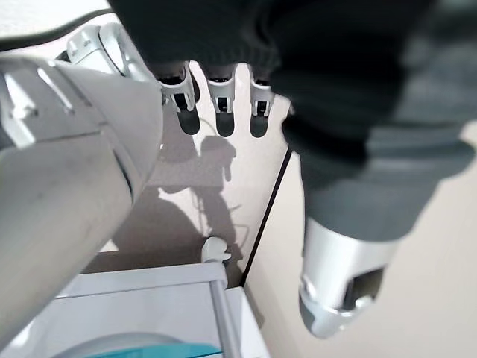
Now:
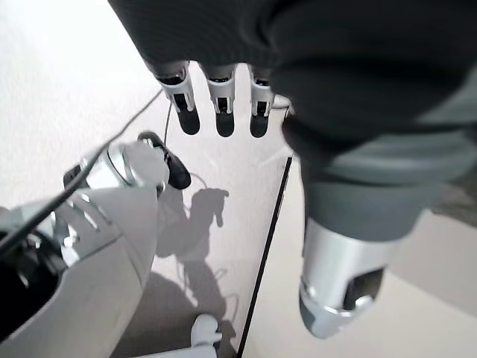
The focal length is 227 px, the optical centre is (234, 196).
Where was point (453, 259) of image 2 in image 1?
out of view
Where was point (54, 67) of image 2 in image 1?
out of view
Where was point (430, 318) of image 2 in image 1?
[456, 235]
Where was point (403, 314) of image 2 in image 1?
[425, 233]
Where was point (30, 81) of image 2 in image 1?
out of view
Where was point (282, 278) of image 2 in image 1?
[293, 207]
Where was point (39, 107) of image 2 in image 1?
out of view
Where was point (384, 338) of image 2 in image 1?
[398, 257]
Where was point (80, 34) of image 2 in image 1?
out of view
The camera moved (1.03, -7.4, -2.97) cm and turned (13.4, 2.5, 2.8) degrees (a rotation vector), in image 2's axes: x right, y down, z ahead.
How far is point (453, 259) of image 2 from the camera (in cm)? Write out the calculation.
In image 1: out of view, so can't triangulate
Estimated depth ≈ 36.2 cm
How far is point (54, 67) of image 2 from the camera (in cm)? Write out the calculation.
In image 1: out of view, so can't triangulate
Estimated depth ≈ 56.4 cm
